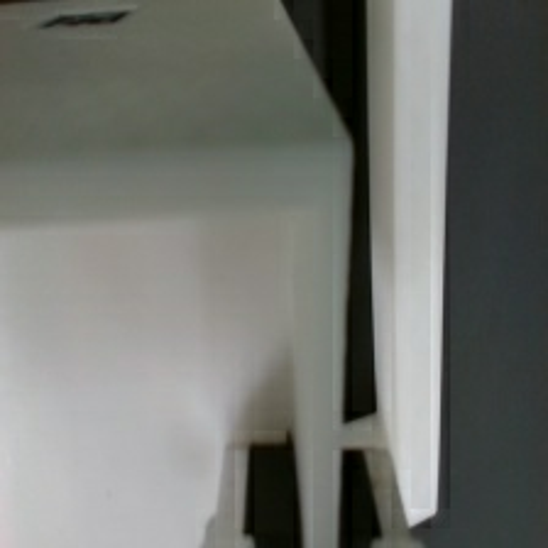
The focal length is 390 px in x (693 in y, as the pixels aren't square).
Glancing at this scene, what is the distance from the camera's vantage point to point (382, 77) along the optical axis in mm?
153

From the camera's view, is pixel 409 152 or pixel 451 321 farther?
pixel 451 321

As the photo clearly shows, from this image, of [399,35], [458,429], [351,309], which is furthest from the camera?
[458,429]

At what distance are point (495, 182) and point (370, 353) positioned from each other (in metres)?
0.075

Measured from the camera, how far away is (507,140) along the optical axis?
0.180 meters

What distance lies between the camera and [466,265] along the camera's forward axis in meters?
0.194

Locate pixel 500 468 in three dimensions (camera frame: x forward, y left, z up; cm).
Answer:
(22.9, -13.2, -6.6)

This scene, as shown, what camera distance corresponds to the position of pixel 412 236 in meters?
0.159

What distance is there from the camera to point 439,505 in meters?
0.231

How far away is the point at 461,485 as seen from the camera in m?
0.230

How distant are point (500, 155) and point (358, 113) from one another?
70 millimetres

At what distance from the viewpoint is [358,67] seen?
0.164 m

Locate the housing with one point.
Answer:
[148, 319]

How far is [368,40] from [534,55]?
77mm

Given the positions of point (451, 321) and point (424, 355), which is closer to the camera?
point (424, 355)

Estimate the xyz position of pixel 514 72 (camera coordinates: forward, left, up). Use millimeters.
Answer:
(173, -106, 50)

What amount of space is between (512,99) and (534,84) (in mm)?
11

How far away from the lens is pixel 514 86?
6.86 inches
